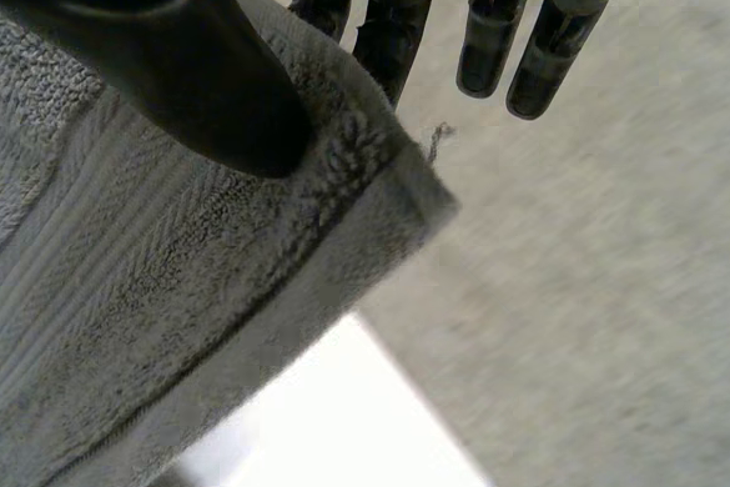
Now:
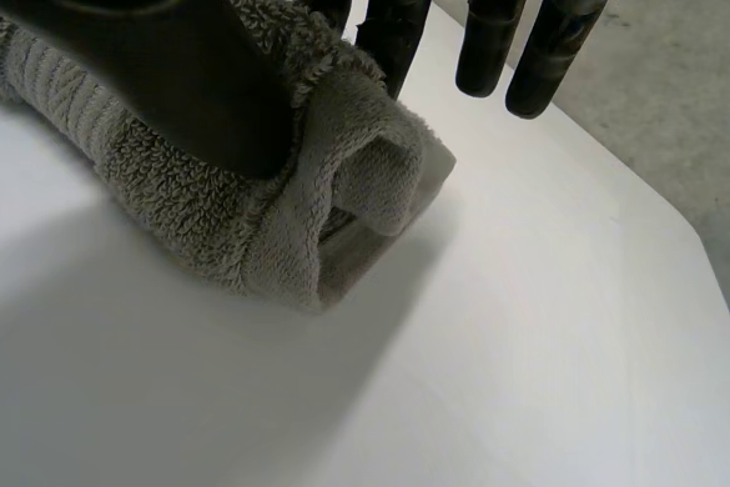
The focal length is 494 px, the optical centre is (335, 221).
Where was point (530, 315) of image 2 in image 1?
out of view
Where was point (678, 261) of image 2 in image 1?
out of view
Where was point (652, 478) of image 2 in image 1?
out of view
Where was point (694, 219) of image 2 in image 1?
out of view
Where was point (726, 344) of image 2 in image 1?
out of view
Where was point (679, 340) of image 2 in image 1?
out of view
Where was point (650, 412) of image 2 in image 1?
out of view
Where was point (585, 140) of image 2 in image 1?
[426, 424]
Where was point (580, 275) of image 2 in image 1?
out of view
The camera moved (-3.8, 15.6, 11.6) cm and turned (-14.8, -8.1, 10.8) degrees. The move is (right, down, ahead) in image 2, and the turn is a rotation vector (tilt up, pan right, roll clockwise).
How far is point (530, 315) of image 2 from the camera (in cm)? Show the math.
Same point in image 1: out of view, so can't triangulate
Depth ≈ 28.7 cm
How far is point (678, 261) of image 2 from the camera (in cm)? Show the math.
Same point in image 1: out of view, so can't triangulate
Depth ≈ 46.4 cm
